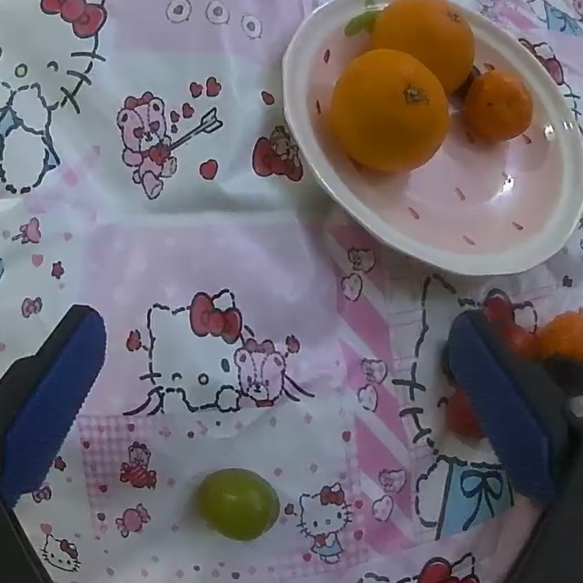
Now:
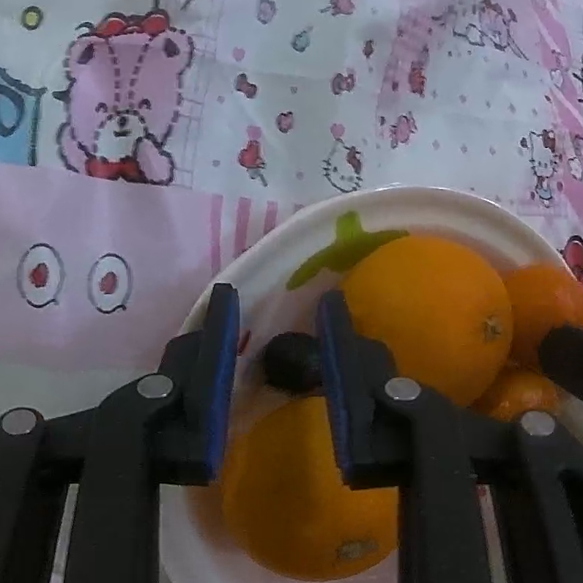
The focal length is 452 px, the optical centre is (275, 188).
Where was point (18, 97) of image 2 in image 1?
out of view
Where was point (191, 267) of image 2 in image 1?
[293, 21]
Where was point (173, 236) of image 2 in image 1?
[282, 7]
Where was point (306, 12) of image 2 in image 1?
out of view
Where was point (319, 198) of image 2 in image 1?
out of view
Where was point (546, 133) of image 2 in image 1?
out of view
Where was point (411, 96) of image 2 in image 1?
out of view
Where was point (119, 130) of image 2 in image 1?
out of view
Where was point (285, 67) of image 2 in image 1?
out of view
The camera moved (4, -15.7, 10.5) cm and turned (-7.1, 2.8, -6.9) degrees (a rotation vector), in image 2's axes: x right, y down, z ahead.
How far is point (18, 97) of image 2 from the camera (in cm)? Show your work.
Match in image 1: out of view, so can't triangulate
Depth ~ 12.9 cm
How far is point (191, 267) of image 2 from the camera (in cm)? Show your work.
Match in image 1: (293, 21)
Lens distortion: too large to triangulate
Depth ~ 14.3 cm
